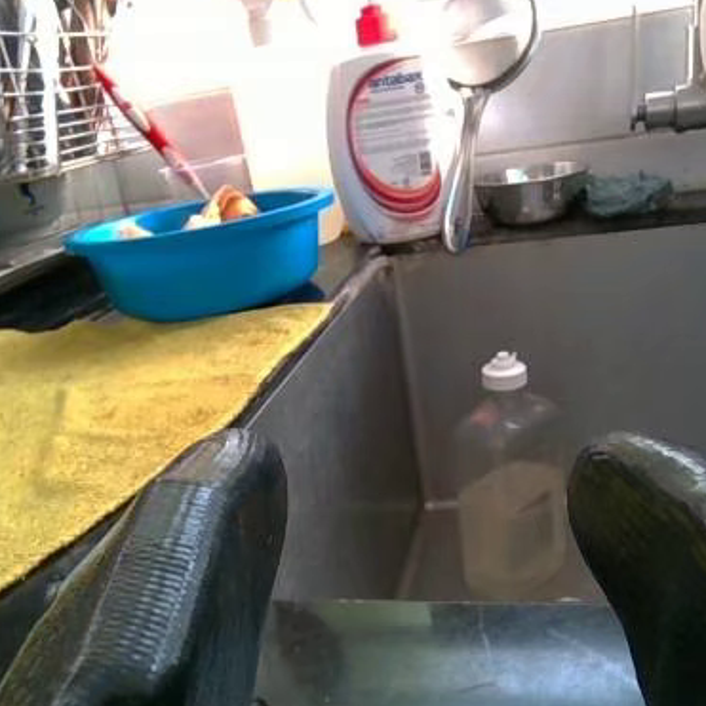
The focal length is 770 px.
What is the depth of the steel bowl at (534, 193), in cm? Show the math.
Actual size ≈ 7.2 cm
Opposite edges: (479, 202), (583, 186)
Size in the image = √((583 - 479)² + (202 - 186)²) = 105 px
Depth = focal length · actual size / size in the image = 770 · 7.2 / 105 = 52.8 cm
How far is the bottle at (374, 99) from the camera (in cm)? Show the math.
Actual size ≈ 8.4 cm
Opposite edges: (328, 99), (450, 99)
Size in the image = 450 - 328 = 122 px
Depth = focal length · actual size / size in the image = 770 · 8.4 / 122 = 53.0 cm
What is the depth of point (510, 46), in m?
0.519
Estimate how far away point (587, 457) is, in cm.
10.2
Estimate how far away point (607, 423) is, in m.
0.576
